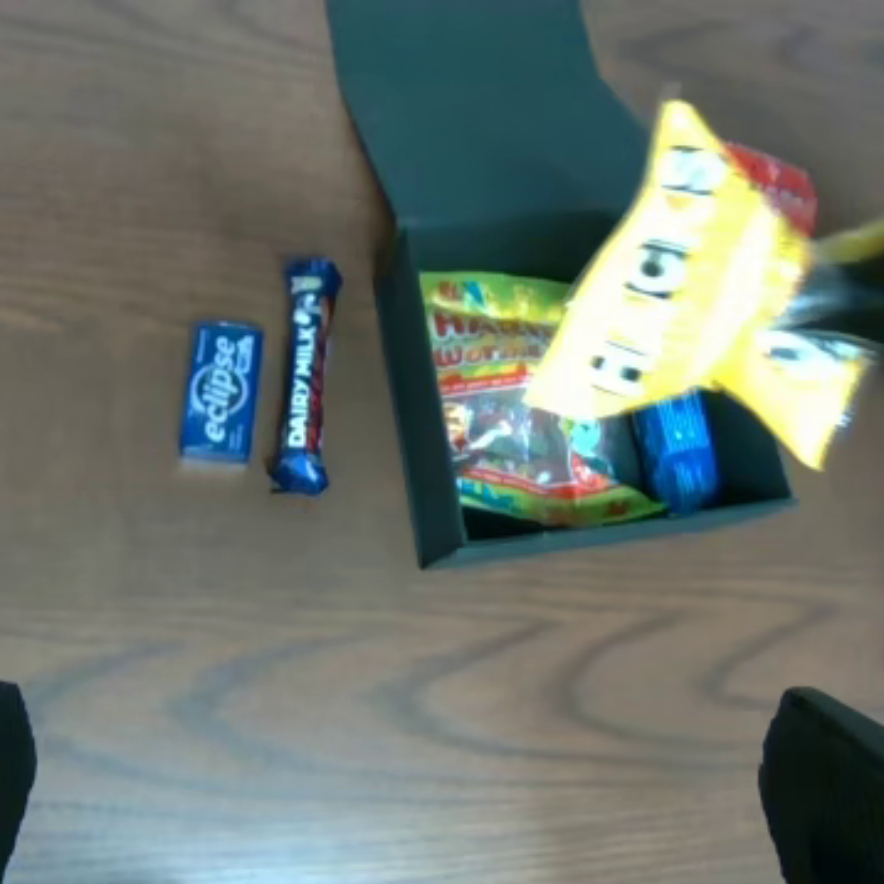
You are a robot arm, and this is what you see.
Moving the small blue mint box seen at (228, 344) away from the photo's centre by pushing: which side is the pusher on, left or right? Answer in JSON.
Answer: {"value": "right"}
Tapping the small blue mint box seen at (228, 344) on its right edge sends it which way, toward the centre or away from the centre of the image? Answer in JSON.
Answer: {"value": "away from the centre"}
